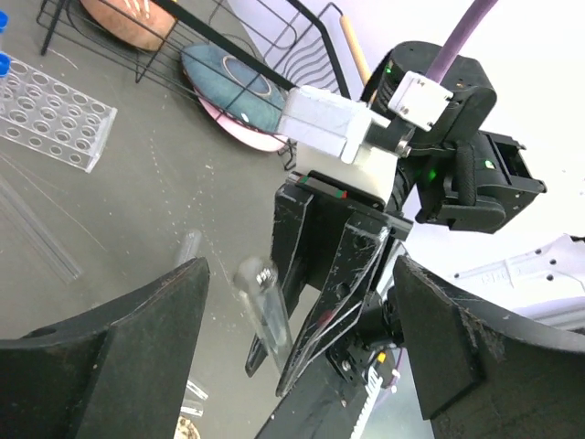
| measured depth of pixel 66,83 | 42.2 cm |
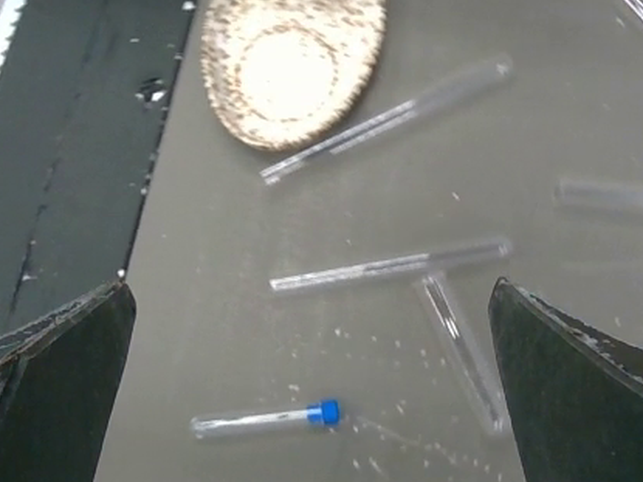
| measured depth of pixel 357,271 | 37.1 cm |
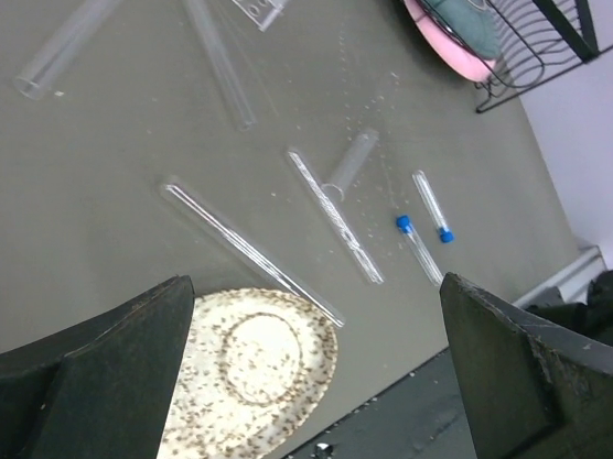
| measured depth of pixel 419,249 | 45.8 cm |
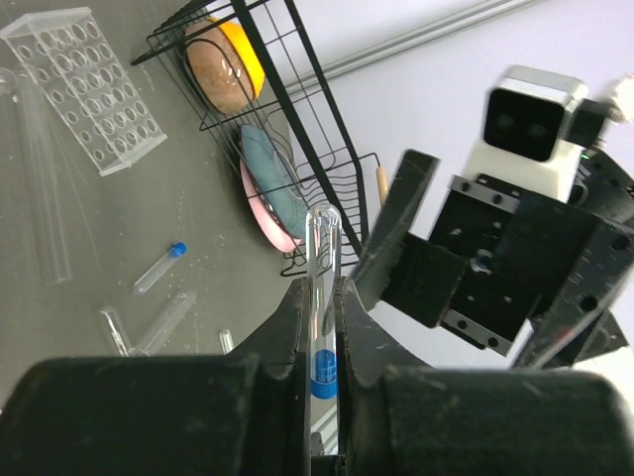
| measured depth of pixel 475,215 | 23.6 cm |
